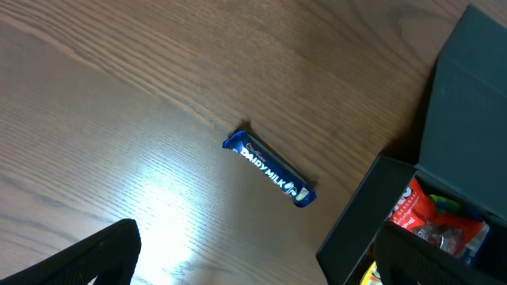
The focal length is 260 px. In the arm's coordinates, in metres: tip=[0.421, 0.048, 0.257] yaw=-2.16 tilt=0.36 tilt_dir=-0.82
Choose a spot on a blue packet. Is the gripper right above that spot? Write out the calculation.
Blue packet: at (242, 142)
Going straight down, the gripper lands at: (238, 149)
Error right in the image: about 0.004 m
Error up in the image: about 0.008 m
Image right, in the arm's axes = (cos(yaw), sin(yaw)) = (cos(-2.16), sin(-2.16)) = (-0.556, -0.831)
Image up, in the arm's axes = (-sin(yaw), cos(yaw)) = (0.831, -0.556)
Move = error right * image right + error up * image up = 0.004 * (-0.556, -0.831) + 0.008 * (0.831, -0.556) = (0.004, -0.008) m
New position = tip + move = (0.421, 0.048) + (0.004, -0.008) = (0.425, 0.040) m
Distance to move = sqrt(0.004^2 + (-0.008)^2) = 0.009 m
Lined up (within 0.02 m)? 0.009 < 0.02, so yes
